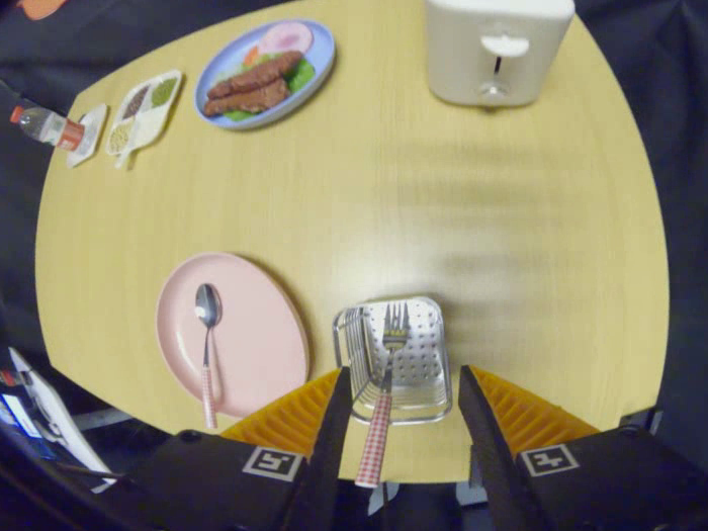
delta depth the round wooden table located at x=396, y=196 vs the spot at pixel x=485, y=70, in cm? 9.6
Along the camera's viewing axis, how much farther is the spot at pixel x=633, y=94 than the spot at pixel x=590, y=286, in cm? 15.1
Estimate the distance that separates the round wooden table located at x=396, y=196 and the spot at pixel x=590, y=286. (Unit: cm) 22.2
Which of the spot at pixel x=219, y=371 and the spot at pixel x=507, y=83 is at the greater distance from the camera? spot at pixel x=219, y=371
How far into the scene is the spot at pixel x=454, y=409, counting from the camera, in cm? 27.7
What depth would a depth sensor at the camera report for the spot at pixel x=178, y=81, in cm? 37.9
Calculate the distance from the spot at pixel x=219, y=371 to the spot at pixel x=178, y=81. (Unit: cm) 48.2
